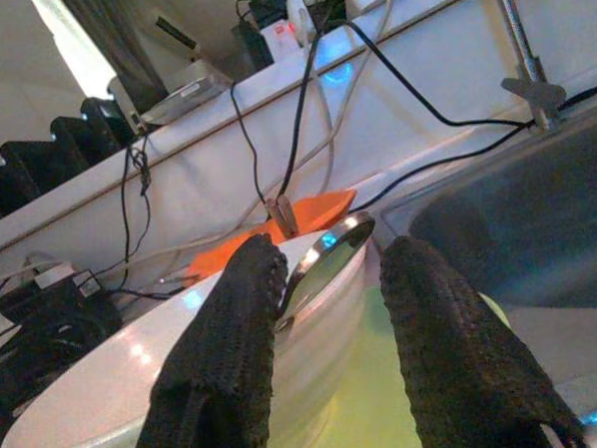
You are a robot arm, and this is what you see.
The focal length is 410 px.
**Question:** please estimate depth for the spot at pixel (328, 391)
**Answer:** The estimated depth of the spot at pixel (328, 391) from the camera is 0.147m.

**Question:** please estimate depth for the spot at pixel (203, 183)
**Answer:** The estimated depth of the spot at pixel (203, 183) from the camera is 0.600m.

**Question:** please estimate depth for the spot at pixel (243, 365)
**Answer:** The estimated depth of the spot at pixel (243, 365) from the camera is 0.063m.

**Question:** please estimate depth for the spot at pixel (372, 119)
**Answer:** The estimated depth of the spot at pixel (372, 119) from the camera is 0.559m.

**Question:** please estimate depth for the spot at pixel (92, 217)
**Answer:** The estimated depth of the spot at pixel (92, 217) from the camera is 0.635m.

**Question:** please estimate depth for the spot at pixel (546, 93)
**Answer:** The estimated depth of the spot at pixel (546, 93) from the camera is 0.459m.

